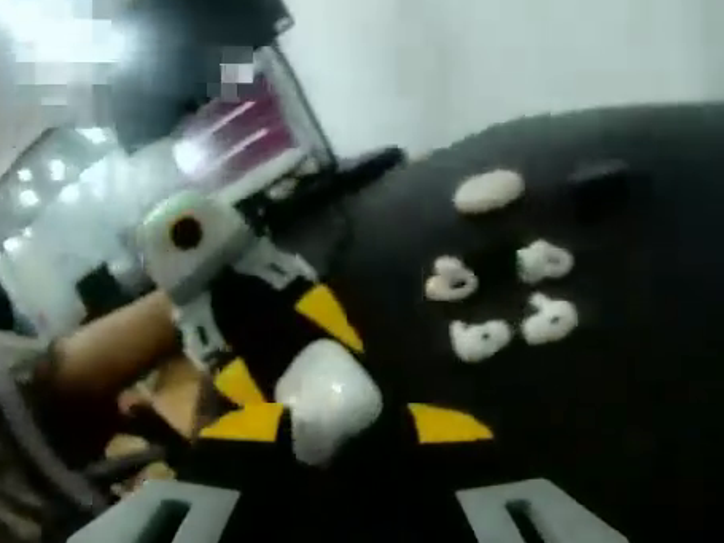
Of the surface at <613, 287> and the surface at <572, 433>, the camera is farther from the surface at <613, 287>.
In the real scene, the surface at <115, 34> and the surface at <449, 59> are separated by 896 mm, point to point.
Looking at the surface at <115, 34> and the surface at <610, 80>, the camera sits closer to the surface at <610, 80>.
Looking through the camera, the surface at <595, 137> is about 309 mm away.
